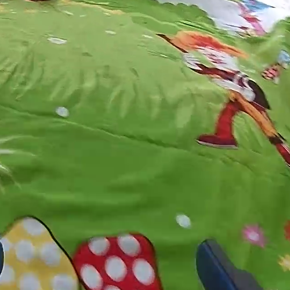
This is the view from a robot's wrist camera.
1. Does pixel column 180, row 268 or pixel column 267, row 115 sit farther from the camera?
pixel column 267, row 115
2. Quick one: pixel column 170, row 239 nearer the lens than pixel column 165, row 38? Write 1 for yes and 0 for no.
1
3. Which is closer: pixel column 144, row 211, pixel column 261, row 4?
pixel column 144, row 211
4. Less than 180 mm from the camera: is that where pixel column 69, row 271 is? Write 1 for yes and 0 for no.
1
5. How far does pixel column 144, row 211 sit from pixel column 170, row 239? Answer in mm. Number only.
25
